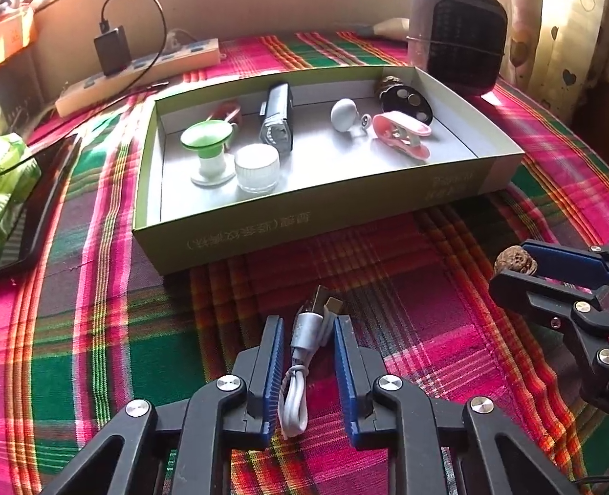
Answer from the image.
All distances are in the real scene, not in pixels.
measured distance the point at [490, 75] to the point at [498, 203]	20 cm.
depth reading for the point at [299, 413]	10 cm.
camera depth of the point at [498, 203]	18 cm.
measured depth of the point at [333, 37]	43 cm.
the point at [356, 471] camera depth	9 cm.
the point at [310, 425] z distance from camera	11 cm.
viewer distance to the point at [490, 75]	25 cm.
the point at [161, 41] depth value	41 cm.
